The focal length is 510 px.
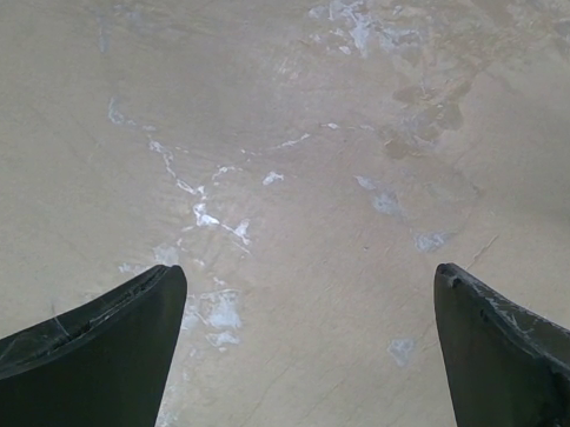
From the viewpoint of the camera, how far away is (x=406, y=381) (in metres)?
0.309

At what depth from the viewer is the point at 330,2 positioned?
0.333 meters

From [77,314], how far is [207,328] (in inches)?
8.51

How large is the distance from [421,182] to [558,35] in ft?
0.474

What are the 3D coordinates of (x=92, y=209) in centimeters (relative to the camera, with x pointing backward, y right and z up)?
(-32.4, -11.8, 0.3)

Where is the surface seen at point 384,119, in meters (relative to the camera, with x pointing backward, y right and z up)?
(-0.324, 0.066, 0.062)

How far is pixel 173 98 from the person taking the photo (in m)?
0.330

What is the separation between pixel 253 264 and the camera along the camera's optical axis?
0.318m

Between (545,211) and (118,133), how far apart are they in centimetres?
28.0

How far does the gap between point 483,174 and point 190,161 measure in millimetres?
189

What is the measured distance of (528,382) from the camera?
3.09 inches

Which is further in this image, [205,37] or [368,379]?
[205,37]

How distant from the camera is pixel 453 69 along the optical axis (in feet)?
1.070

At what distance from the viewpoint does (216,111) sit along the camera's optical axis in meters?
0.328

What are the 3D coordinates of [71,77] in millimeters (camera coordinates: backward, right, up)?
(-333, -136, 88)

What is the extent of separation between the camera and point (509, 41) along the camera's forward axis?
327 millimetres

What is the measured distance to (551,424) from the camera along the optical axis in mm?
70

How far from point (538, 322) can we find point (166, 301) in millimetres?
90

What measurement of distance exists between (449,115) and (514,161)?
0.172 feet
